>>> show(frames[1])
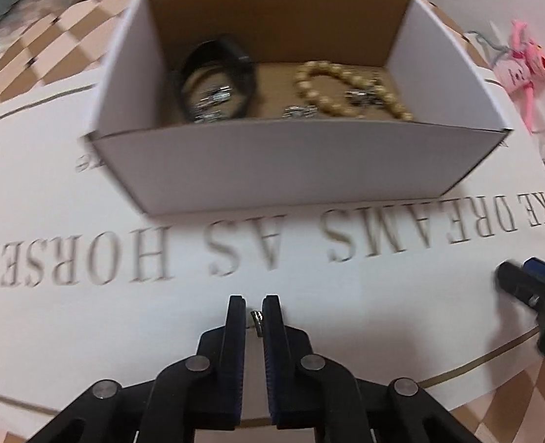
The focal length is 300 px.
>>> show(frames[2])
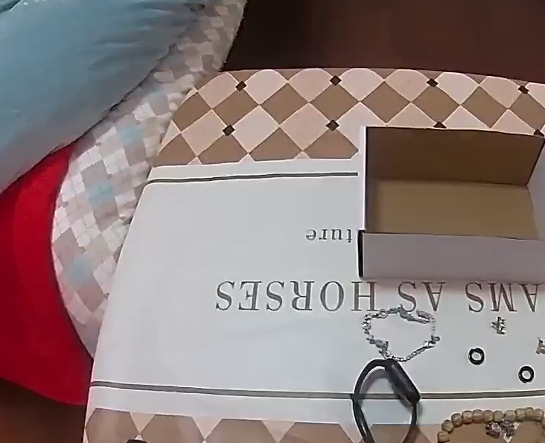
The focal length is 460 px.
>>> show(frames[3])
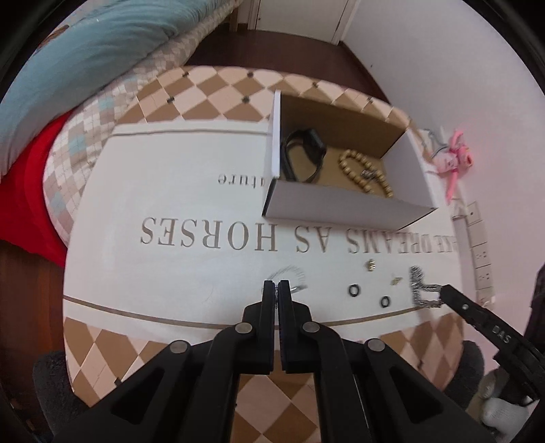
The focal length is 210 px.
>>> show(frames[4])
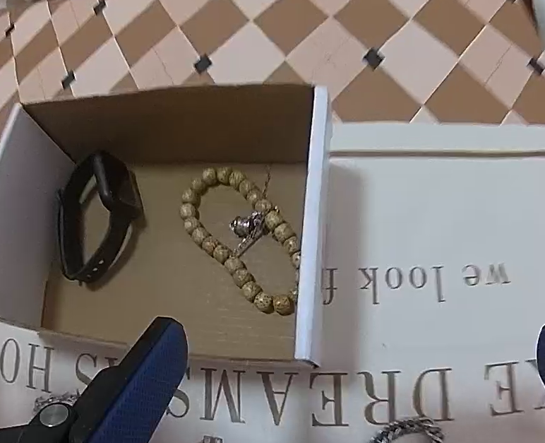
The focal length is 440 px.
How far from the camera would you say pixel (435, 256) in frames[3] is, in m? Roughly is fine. 0.24
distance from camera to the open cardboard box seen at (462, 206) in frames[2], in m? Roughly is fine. 0.42
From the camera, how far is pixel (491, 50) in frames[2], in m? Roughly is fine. 1.30
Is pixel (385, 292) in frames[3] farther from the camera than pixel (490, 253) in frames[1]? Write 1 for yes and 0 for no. 1
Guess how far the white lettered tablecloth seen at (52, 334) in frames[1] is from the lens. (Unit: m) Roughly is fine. 0.12
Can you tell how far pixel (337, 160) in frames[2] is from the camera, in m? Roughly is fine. 0.48
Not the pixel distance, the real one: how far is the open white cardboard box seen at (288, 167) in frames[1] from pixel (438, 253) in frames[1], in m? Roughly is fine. 0.10
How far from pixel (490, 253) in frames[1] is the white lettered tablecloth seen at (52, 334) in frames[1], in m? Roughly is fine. 0.26
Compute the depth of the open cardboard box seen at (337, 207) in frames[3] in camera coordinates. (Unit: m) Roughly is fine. 0.19
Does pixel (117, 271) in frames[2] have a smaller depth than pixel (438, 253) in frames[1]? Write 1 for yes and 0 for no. 0
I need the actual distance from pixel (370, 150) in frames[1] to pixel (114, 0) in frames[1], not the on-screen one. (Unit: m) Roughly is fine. 0.34
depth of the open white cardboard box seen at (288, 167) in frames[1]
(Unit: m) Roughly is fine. 0.12
